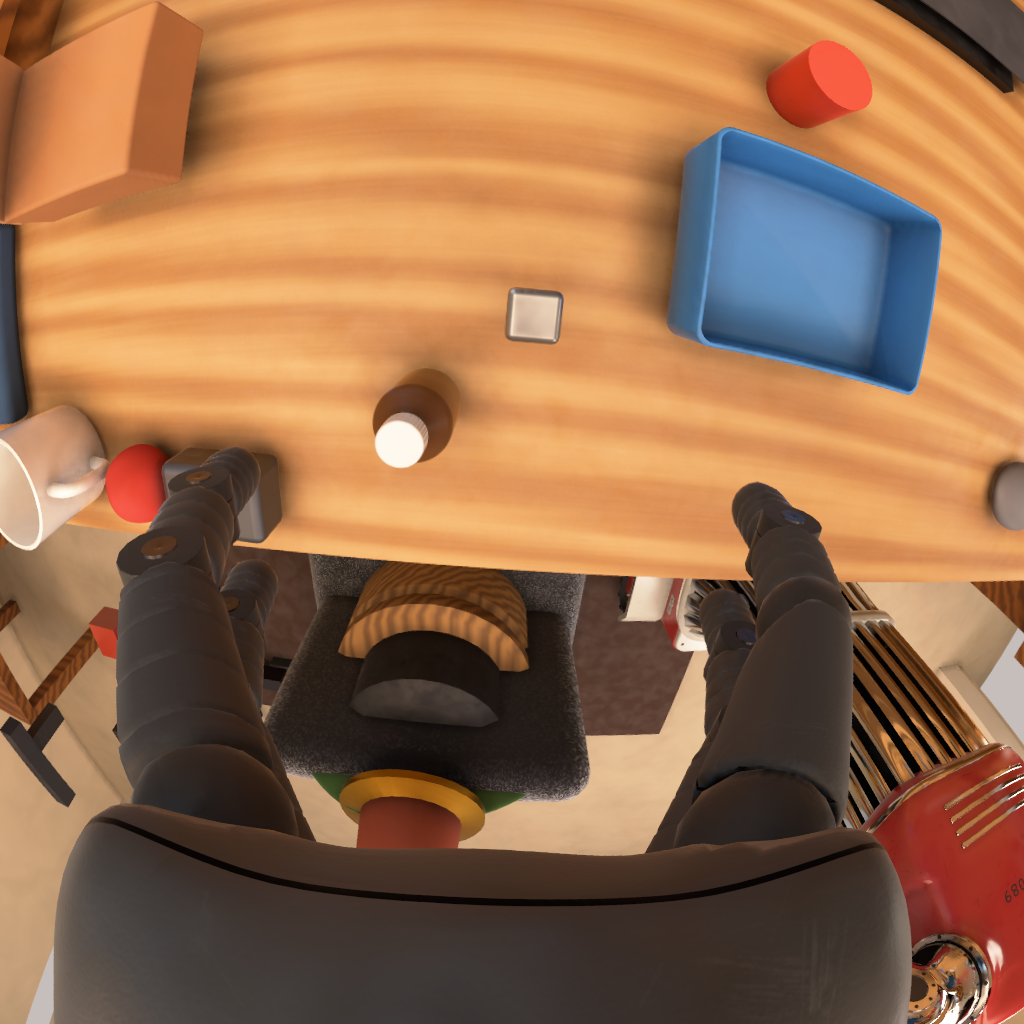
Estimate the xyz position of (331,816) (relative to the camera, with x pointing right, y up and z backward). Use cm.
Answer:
(-87.5, -147.7, -194.9)

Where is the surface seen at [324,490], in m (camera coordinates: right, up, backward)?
(-0.144, 0.016, -0.357)

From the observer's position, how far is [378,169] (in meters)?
0.256

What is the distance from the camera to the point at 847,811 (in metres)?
0.460

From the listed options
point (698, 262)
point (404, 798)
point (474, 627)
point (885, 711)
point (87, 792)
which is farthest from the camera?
point (87, 792)

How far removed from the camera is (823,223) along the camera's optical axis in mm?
253

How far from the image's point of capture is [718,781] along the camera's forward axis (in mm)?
50

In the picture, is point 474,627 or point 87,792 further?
point 87,792

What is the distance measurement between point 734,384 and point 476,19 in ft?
1.046

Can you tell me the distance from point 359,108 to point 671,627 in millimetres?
1166

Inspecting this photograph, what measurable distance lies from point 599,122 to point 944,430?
40.3cm

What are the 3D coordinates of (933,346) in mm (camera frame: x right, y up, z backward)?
(367, 144, -298)

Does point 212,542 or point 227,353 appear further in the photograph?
point 227,353

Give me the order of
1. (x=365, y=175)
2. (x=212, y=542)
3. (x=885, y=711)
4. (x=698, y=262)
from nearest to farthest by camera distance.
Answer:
(x=212, y=542) < (x=698, y=262) < (x=365, y=175) < (x=885, y=711)

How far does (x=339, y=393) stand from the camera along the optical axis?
12.76 inches

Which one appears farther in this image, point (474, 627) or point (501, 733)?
point (474, 627)

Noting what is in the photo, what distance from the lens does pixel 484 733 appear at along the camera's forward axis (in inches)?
33.66

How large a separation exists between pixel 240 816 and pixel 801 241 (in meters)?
0.385

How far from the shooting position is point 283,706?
84.7 cm

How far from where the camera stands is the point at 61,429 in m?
0.287

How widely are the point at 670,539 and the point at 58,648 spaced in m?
2.588

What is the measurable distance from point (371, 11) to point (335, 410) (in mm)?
300

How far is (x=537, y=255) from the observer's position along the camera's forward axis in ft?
0.935
